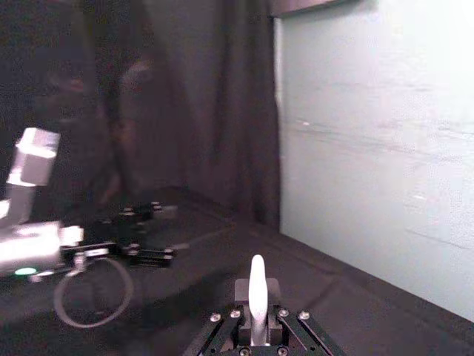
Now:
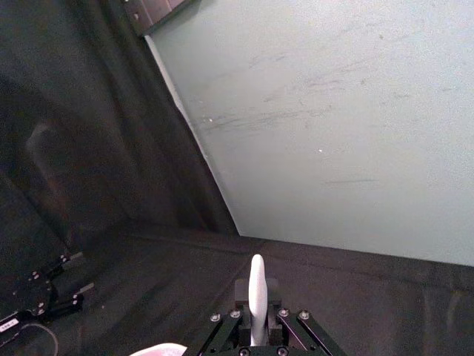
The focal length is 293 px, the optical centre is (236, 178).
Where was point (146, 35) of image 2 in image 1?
[279, 17]
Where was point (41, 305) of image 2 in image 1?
[134, 245]
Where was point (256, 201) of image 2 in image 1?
[315, 219]
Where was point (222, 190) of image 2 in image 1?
[283, 194]
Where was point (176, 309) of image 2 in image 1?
hidden
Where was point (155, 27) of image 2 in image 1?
[295, 13]
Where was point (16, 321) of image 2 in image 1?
[106, 252]
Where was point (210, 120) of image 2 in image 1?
[306, 123]
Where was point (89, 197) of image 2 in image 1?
[161, 151]
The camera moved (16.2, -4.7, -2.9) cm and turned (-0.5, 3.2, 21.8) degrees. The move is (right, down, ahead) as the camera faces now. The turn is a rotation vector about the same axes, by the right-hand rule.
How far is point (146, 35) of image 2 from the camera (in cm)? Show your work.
In image 1: (279, 17)
Lens distortion: small
Corrected for the turn = (279, 17) rotated by (0.5, -3.2, -21.8) degrees = (200, 12)
Parallax in x = 200 - 146 = 54 px
Pixels from centre = 200 - 236 = -36 px
Depth = (focal length * move right - pixels from centre * move ahead) / parallax = (293 * 16.2 - (-36) * (-2.9)) / 54 = (4746.6 - 104.4) / 54 = 4642.2 / 54 = 86.0 cm
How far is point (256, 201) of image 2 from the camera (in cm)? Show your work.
In image 1: (315, 219)
Lens distortion: small
Corrected for the turn = (315, 219) rotated by (0.5, -3.2, -21.8) degrees = (307, 187)
Parallax in x = 307 - 256 = 51 px
Pixels from centre = 307 - 236 = 71 px
Depth = (focal length * move right - pixels from centre * move ahead) / parallax = (293 * 16.2 - 71 * (-2.9)) / 51 = (4746.6 - (-205.9)) / 51 = 4952.5 / 51 = 97.1 cm
